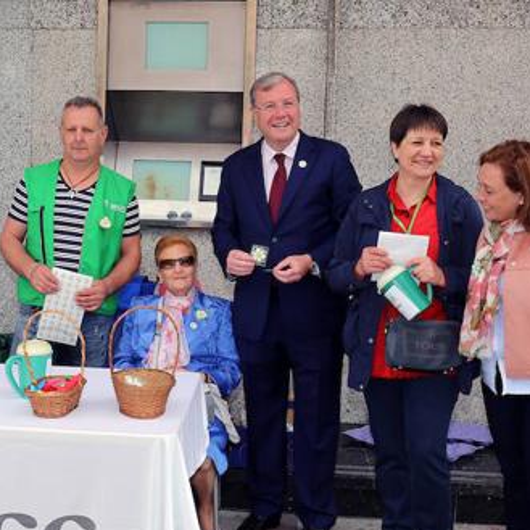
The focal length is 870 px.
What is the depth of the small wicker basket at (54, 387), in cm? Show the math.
Edge pixels: (38, 311), (39, 417)
True size ≈ 27.5 cm
Size in pixels = √((39 - 38)² + (417 - 311)²) = 106 px
Distance from the camera = focal length × true size / size in pixels = 870 × 27.5 / 106 = 225.7 cm
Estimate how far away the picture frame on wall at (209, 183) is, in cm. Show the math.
Edge pixels: (212, 161), (206, 202)
True size ≈ 20.2 cm
Size in pixels = √((212 - 206)² + (202 - 161)²) = 41 px
Distance from the camera = focal length × true size / size in pixels = 870 × 20.2 / 41 = 428.6 cm
